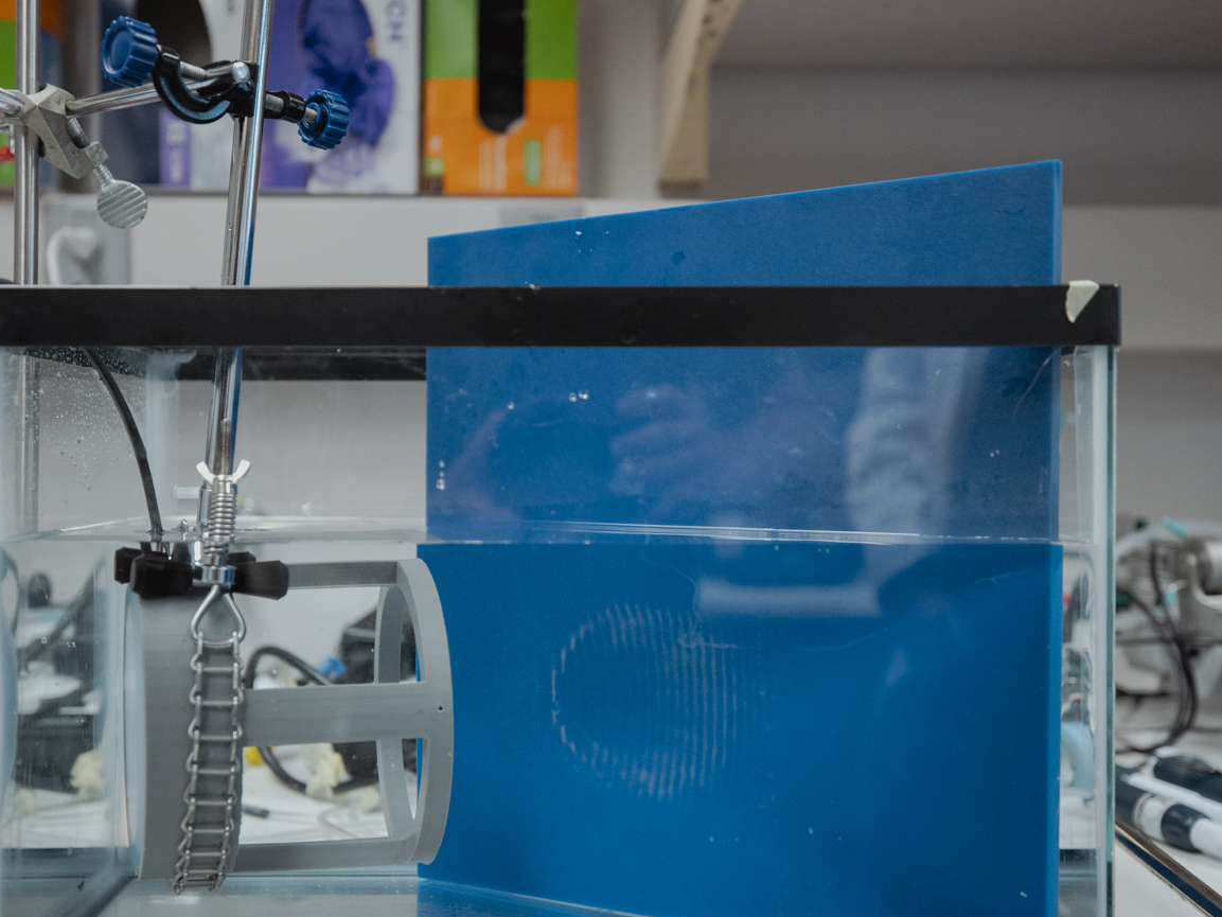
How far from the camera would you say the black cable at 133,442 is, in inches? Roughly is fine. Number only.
20
